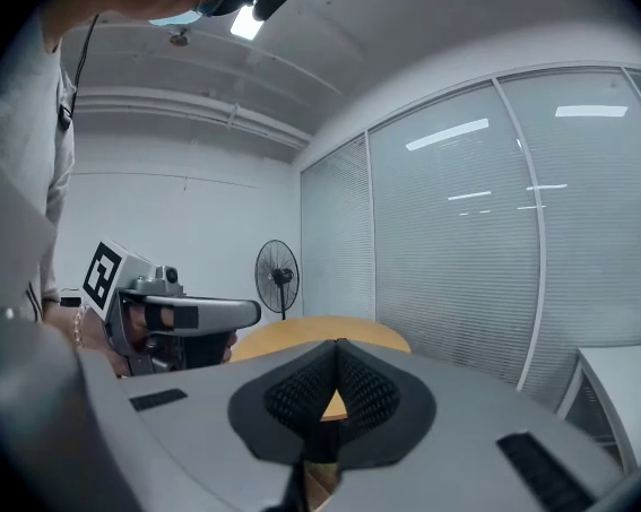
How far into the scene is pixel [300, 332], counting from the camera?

It's 3.5 feet away.

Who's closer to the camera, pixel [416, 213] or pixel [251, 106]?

Closer: pixel [416, 213]

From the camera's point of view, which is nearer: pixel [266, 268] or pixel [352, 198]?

Pixel [352, 198] is closer.

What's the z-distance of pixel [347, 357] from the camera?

It's roughly 0.3 feet from the lens.

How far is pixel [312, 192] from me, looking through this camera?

6.3 feet, roughly.

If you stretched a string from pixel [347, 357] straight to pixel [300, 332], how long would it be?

About 3.6 feet, straight-line.

